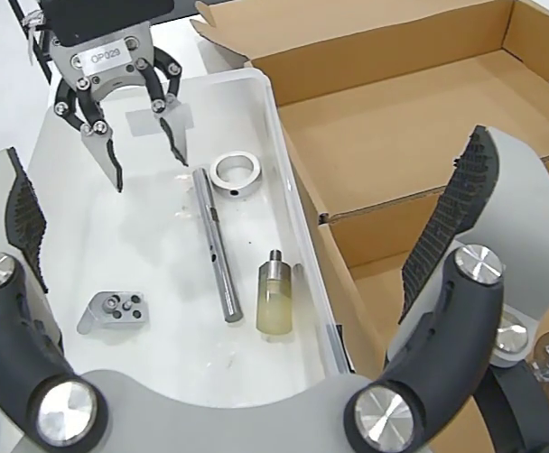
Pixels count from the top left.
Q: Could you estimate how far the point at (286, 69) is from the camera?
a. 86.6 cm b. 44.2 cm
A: b.
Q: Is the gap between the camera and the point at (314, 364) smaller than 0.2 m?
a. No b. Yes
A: a.
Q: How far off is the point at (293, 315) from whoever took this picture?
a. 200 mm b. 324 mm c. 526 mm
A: b.
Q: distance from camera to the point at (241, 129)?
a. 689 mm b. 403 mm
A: b.
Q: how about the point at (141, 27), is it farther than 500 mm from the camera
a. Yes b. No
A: b.
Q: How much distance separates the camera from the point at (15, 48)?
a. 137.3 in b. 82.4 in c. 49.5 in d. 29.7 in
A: b.
